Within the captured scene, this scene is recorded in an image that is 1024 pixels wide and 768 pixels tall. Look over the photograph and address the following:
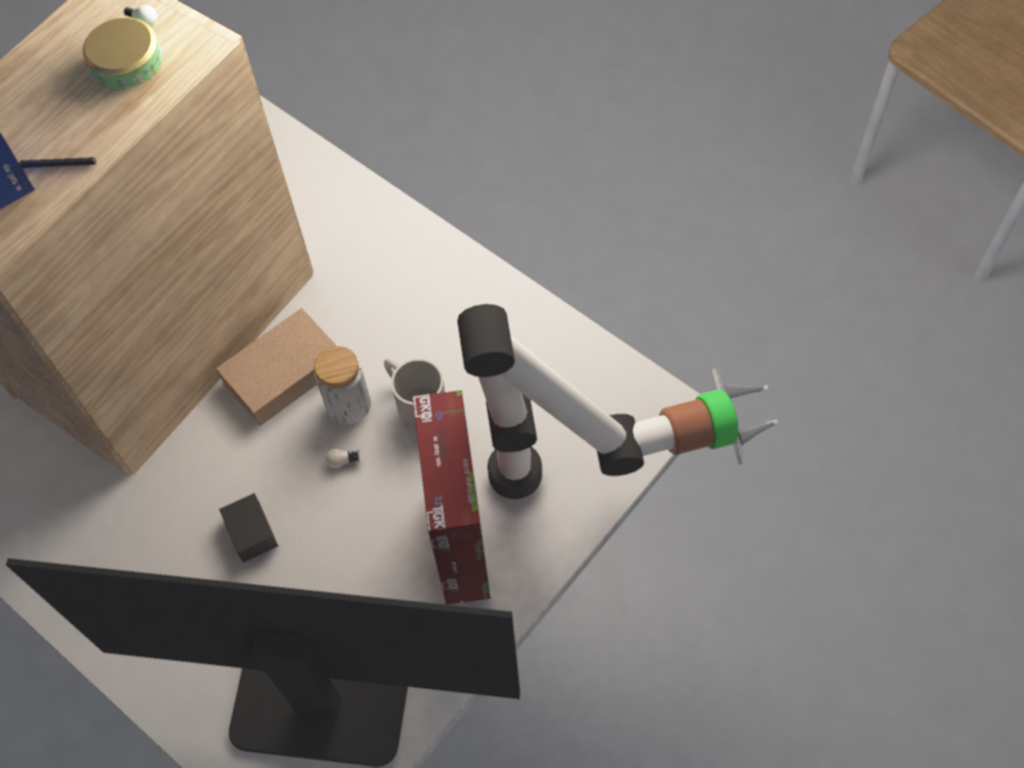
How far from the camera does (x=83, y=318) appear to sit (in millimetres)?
1546

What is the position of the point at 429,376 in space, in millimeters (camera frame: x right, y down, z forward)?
(-118, -11, 1846)

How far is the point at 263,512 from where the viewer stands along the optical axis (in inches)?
69.65

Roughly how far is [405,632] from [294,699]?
0.988 ft

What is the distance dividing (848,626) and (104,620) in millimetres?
1658

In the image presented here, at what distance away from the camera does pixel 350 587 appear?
1.747m

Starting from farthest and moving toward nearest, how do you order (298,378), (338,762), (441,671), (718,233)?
(718,233) > (298,378) > (338,762) > (441,671)

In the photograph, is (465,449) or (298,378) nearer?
(465,449)

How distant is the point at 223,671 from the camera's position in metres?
1.699

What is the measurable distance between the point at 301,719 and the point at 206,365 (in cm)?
52.2

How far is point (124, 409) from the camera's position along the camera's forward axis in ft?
5.662

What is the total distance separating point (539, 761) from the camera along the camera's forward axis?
8.326 feet

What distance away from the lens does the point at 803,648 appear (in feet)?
8.614

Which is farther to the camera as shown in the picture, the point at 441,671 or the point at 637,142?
the point at 637,142

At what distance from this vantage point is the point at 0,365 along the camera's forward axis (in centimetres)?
175.9

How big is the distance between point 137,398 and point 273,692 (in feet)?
1.417

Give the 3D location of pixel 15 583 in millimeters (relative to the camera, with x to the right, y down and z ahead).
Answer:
(-678, 272, 1765)
